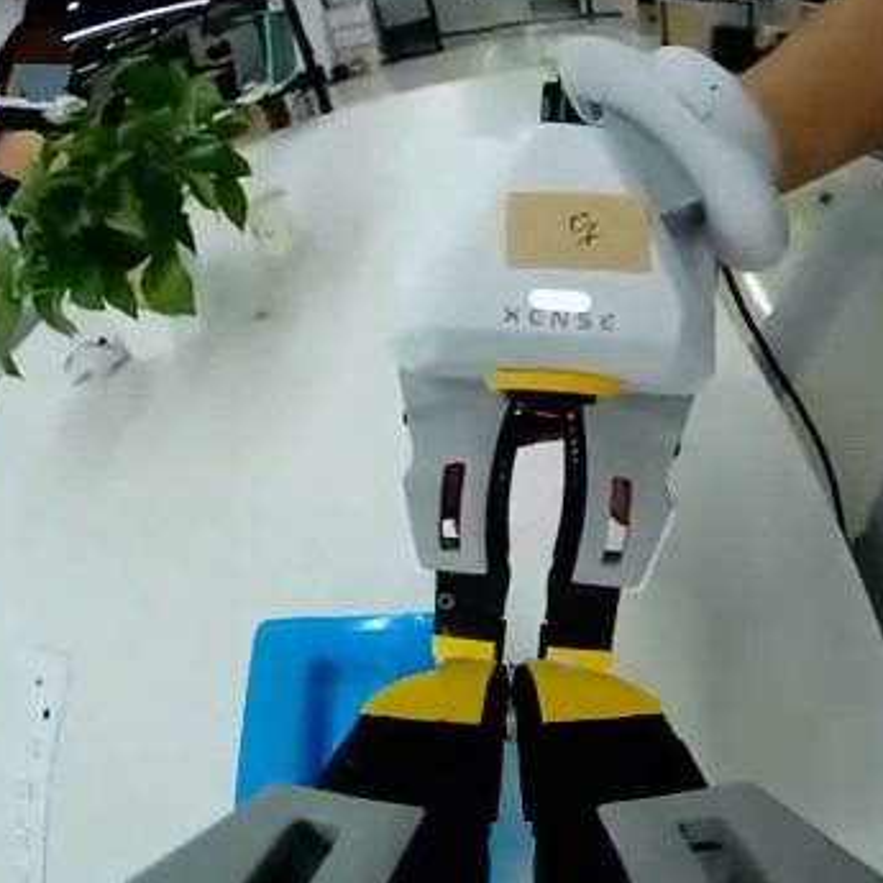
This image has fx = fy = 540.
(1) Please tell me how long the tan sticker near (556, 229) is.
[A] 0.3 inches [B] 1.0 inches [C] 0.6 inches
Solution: [B] 1.0 inches
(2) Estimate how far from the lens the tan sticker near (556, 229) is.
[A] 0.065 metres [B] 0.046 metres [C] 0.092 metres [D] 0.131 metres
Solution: [C] 0.092 metres
